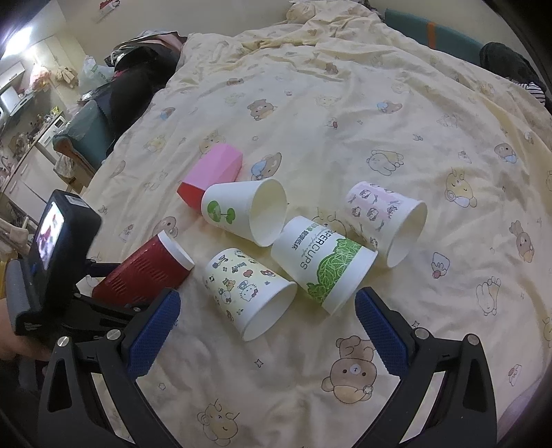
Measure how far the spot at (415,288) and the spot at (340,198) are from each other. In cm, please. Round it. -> approx. 13cm
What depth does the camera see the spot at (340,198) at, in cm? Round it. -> approx. 24cm
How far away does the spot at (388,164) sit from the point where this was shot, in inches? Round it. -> approx. 10in
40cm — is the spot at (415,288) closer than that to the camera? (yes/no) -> yes
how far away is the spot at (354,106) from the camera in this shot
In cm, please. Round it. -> approx. 30cm
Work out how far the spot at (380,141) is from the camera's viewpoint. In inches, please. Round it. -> approx. 10in
